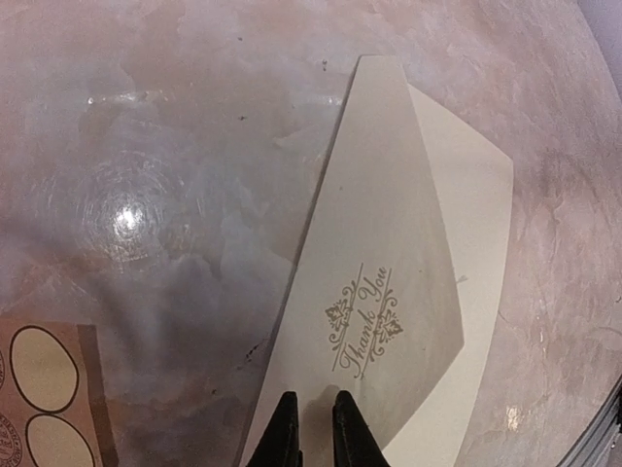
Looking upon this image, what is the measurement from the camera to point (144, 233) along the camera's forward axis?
3.99 inches

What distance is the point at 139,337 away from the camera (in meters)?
0.097

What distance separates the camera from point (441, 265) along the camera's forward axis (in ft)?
0.475

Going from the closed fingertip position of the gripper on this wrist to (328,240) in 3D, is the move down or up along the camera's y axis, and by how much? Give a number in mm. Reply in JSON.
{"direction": "up", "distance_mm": 48}

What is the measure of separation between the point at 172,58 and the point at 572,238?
10.80 inches

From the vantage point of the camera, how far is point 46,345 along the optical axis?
0.079 m

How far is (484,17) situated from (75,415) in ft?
1.038

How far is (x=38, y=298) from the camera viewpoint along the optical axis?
0.277 ft

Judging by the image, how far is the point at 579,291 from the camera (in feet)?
0.673

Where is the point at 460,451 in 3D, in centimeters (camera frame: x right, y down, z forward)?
(7.7, 11.3, 14.3)

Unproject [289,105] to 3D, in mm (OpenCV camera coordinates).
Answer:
(-9, -49, 126)

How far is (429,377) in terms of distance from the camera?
0.137 metres

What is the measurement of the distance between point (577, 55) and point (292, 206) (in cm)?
41.5

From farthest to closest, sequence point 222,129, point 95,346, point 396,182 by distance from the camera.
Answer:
1. point 396,182
2. point 222,129
3. point 95,346

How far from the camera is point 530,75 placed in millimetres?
211

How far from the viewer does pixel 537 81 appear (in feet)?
0.706

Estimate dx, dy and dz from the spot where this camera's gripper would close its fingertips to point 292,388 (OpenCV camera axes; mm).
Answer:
(-8, 4, 19)

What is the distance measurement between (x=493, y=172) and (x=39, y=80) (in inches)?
8.51

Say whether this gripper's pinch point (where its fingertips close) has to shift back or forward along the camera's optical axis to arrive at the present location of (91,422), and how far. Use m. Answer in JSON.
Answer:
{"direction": "back", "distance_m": 0.019}

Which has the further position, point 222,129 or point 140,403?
point 222,129

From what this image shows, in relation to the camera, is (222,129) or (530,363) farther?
(530,363)

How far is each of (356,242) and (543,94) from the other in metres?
0.221

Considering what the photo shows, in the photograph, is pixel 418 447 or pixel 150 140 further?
pixel 418 447

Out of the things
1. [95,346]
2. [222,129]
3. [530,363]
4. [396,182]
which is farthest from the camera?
[530,363]

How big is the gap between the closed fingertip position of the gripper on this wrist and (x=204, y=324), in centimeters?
4.4

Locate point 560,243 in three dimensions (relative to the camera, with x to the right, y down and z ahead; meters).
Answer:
(0.173, 0.007, 0.197)

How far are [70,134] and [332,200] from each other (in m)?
0.099
